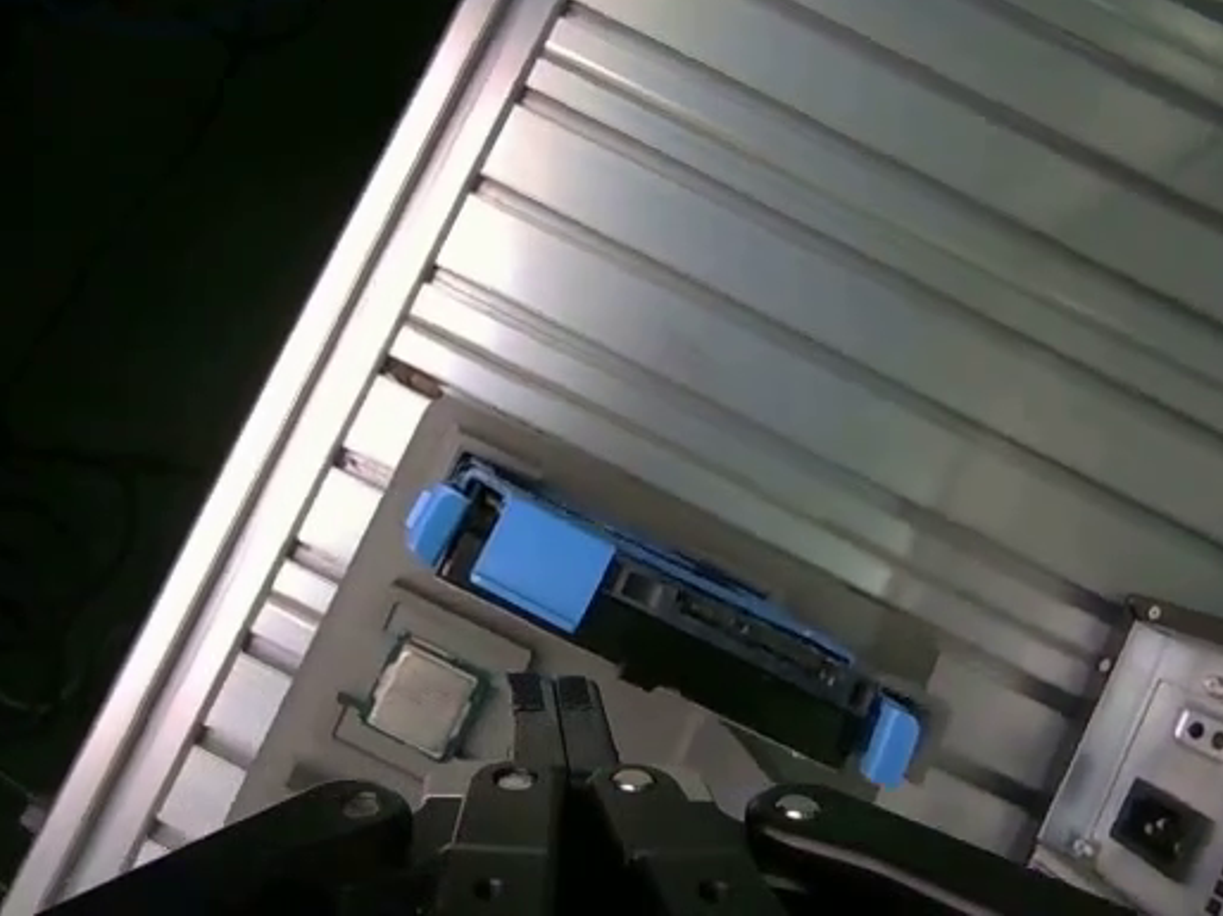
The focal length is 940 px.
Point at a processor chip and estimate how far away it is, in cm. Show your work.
Position in the image: (424, 691)
Opposite edges: (382, 676), (474, 722)
Size in pixels = sqrt((474 - 382)^2 + (722 - 676)^2) = 103 px
True size ≈ 3.7 cm
Distance = focal length * true size / size in pixels = 940 * 3.7 / 103 = 33.8 cm
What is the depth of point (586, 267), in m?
0.369
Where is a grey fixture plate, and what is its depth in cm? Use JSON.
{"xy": [353, 595], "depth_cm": 35.3}
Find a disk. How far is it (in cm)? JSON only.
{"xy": [681, 600], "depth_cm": 21.0}
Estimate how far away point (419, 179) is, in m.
0.371
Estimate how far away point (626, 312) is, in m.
0.368
